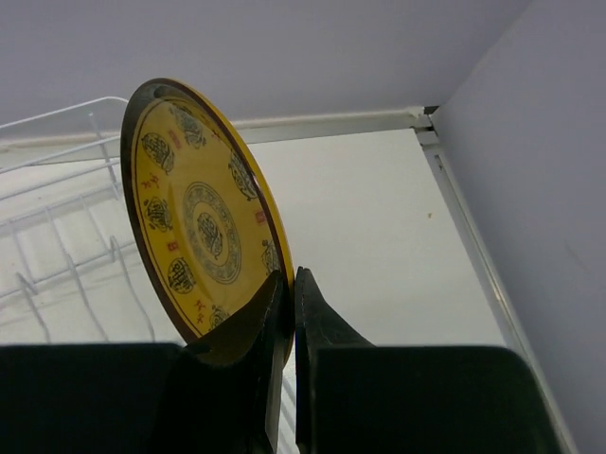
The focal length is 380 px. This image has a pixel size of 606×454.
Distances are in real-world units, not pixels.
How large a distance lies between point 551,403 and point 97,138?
0.597 meters

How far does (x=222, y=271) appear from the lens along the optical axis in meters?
0.193

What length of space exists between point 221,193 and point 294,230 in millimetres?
238

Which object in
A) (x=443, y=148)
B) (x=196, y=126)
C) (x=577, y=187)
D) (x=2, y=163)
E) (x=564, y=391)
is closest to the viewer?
(x=196, y=126)

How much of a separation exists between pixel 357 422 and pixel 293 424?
37 mm

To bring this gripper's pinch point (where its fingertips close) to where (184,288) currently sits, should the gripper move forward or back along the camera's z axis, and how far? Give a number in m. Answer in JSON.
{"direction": "forward", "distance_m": 0.068}

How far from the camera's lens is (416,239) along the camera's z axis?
1.480 ft

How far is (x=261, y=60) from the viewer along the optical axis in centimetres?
37.6

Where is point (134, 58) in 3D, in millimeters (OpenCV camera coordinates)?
(-151, -153, 330)

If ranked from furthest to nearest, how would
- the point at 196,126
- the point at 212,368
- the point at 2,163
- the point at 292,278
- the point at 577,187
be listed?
the point at 577,187 > the point at 2,163 > the point at 196,126 > the point at 292,278 > the point at 212,368

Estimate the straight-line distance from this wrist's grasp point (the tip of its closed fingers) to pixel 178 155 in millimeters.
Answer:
91

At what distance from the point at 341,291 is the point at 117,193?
250 mm

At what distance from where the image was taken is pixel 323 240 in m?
0.417

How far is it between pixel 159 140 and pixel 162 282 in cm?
8.4

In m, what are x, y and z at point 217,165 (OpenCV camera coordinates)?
(-0.040, -0.030, 0.171)

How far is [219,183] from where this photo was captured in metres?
0.175

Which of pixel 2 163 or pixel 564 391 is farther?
pixel 564 391

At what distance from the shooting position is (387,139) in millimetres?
501

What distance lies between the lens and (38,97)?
13.32 inches

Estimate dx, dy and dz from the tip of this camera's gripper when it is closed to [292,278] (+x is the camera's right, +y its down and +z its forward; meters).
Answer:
(0.001, -0.002, -0.018)

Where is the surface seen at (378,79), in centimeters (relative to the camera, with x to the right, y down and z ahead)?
(9.1, -18.6, 46.2)

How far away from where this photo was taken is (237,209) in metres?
0.171

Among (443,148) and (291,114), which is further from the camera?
(443,148)

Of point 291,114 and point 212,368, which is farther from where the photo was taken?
point 291,114

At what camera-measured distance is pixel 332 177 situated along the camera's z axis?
45.3 centimetres

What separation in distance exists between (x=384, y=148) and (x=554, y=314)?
0.949 ft

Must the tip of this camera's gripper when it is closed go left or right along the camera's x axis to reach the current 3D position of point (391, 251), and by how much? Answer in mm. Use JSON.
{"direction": "right", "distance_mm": 106}
